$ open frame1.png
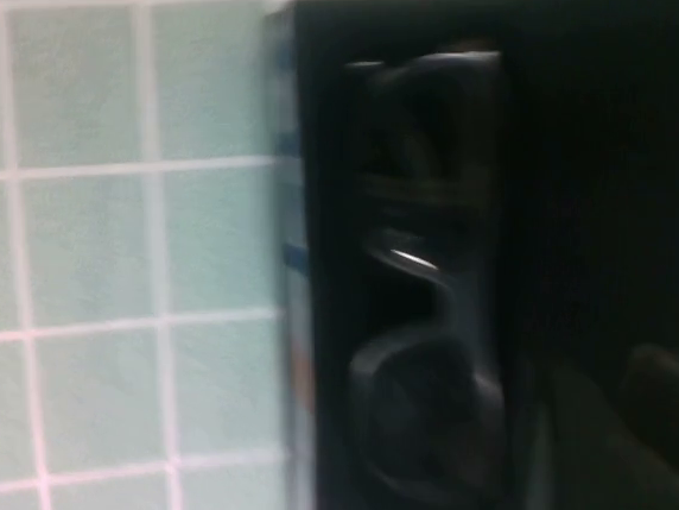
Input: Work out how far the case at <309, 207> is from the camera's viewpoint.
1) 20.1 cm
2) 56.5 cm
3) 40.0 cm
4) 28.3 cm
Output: 1)
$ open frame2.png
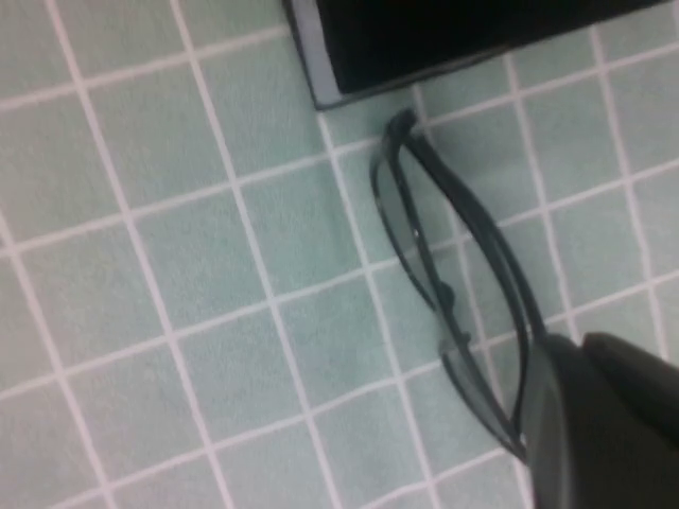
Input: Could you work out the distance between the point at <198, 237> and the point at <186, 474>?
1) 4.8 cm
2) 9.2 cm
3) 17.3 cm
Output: 2)
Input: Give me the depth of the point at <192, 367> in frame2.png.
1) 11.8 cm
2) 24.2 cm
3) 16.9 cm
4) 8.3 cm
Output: 2)
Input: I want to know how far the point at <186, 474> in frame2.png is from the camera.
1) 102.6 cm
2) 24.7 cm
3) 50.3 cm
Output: 2)
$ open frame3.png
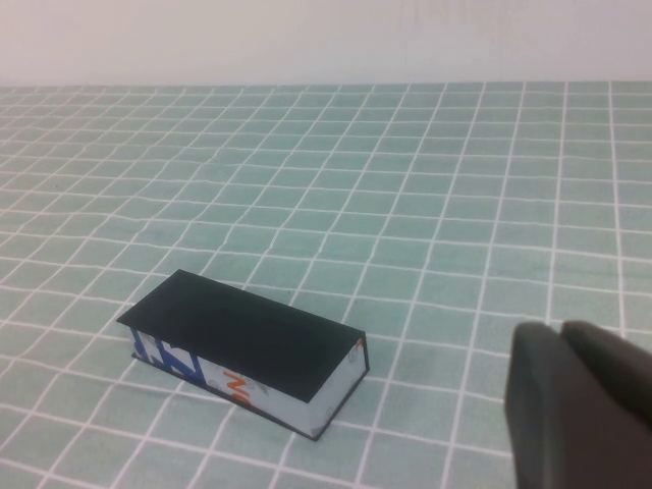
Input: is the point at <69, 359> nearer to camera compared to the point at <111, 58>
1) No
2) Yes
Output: 2)
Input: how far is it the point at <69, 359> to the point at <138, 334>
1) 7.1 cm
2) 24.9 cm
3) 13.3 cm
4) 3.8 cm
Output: 1)
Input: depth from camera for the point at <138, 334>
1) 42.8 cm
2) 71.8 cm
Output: 1)
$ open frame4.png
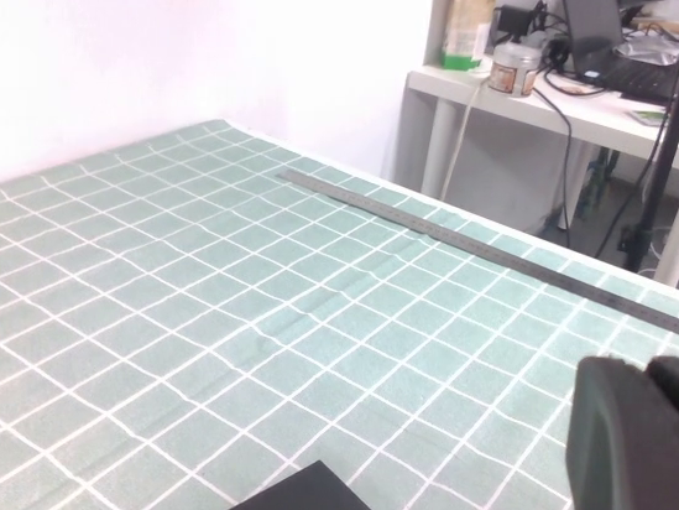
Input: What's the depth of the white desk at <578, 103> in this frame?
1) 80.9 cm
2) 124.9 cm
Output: 2)
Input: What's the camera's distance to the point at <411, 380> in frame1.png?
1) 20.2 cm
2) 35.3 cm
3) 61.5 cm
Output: 1)
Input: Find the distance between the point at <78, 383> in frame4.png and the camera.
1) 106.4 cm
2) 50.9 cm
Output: 2)
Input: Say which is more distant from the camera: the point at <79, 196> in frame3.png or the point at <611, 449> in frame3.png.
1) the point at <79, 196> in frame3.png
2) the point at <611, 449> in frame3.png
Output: 1)
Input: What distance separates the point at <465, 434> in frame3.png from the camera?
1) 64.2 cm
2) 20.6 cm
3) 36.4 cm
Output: 3)
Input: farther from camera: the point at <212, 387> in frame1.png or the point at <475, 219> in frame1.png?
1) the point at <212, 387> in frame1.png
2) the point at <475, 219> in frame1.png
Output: 1)
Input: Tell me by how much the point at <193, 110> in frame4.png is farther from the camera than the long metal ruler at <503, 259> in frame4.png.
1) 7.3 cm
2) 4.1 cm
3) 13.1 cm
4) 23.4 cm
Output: 4)
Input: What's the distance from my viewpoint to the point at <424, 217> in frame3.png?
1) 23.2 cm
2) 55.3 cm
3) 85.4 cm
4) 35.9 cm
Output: 2)
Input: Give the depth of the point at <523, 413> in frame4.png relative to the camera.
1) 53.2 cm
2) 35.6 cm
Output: 1)
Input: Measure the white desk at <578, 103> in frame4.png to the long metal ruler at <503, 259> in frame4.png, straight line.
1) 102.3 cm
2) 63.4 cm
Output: 2)
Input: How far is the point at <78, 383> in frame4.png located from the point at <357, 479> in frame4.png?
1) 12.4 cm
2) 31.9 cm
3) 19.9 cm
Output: 3)
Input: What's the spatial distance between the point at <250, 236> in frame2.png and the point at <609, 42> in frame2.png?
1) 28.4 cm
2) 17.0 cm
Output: 2)
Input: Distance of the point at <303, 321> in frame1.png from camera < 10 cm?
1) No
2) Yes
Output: 1)
